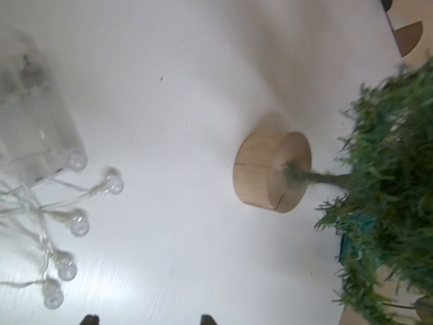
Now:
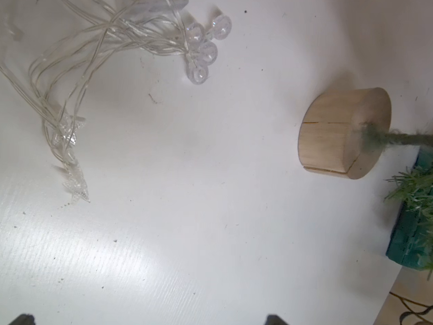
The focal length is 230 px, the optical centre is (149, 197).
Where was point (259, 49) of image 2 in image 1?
[181, 108]
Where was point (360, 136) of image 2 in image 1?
[283, 176]
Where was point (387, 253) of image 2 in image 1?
[339, 259]
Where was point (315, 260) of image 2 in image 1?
[268, 281]
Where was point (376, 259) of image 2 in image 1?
[330, 267]
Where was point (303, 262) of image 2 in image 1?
[257, 285]
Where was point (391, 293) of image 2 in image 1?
hidden
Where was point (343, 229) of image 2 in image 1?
[292, 248]
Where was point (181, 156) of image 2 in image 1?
[113, 216]
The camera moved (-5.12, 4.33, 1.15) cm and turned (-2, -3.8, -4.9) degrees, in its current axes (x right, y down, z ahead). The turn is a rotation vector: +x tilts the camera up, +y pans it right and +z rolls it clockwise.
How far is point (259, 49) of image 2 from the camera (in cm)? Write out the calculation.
Same point in image 1: (181, 108)
Lens distortion: small, but non-square pixels can throw off triangulation
Depth by eye ≈ 22.6 cm
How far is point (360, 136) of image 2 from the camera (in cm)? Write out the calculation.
Same point in image 1: (283, 176)
Lens distortion: small
With the camera's turn undone = (283, 176) rotated by (2, 3.8, 4.9) degrees = (306, 180)
Parallax in x = 306 - 360 = -54 px
Pixels from centre = 306 - 149 = 157 px
Depth = (focal length × move right - pixels from centre × move ahead) / parallax = (230 × (-5.12) - 157 × 1.15) / (-54) = (-1177.6 - 180.55) / (-54) = -1358.15 / (-54) = 25.2 cm
